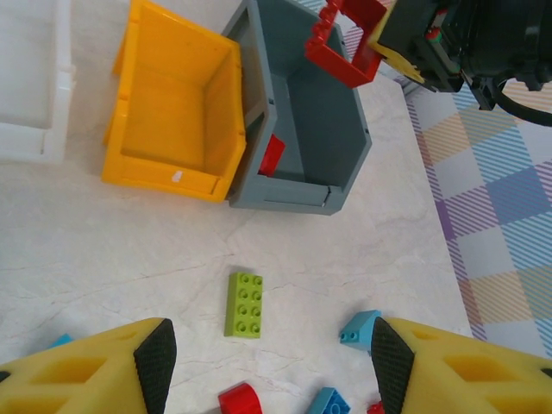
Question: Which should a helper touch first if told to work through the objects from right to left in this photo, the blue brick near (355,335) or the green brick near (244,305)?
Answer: The blue brick.

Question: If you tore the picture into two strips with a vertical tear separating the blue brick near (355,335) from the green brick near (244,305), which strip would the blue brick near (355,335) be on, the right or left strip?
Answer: Right.

